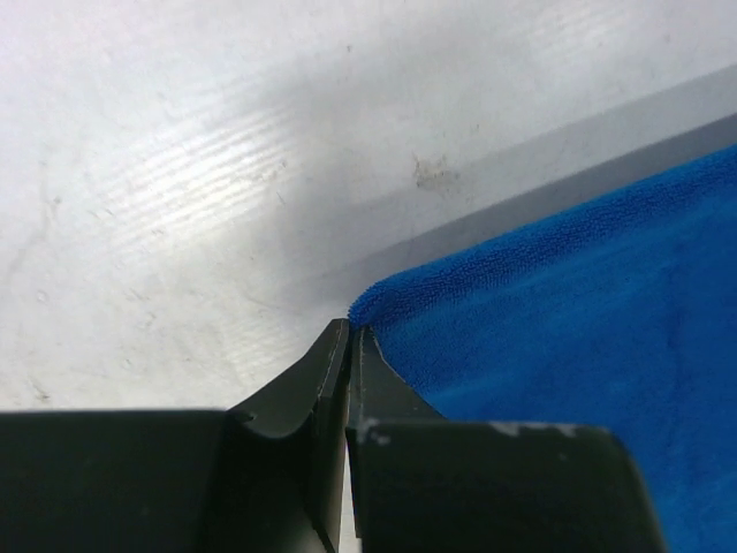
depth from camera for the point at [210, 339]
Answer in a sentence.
It's roughly 0.198 metres from the lens.
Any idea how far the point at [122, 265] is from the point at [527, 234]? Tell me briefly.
Somewhere around 0.165 metres.
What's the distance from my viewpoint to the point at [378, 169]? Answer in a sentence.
I'd estimate 0.184 metres.
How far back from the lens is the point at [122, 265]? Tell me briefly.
0.184 metres, roughly.
